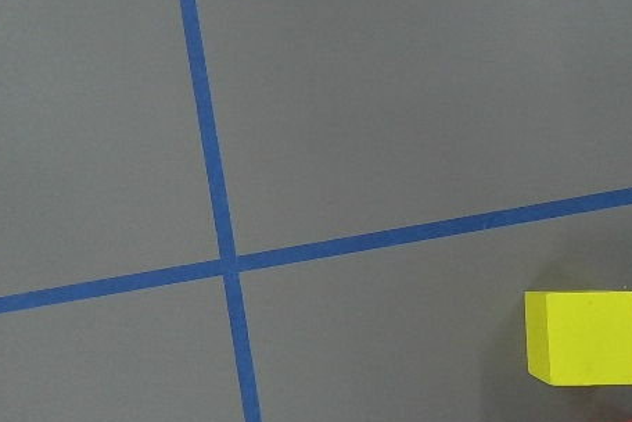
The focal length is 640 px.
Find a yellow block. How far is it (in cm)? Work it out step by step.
Location: (585, 335)
Opposite edges: (584, 292), (584, 385)
Size in pixels = 385 - 292 = 93 px
True size ≈ 4.9 cm
Depth = focal length * true size / size in pixels = 640 * 4.9 / 93 = 33.7 cm
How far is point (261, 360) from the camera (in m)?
0.398
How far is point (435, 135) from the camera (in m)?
0.404
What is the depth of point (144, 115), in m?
0.408
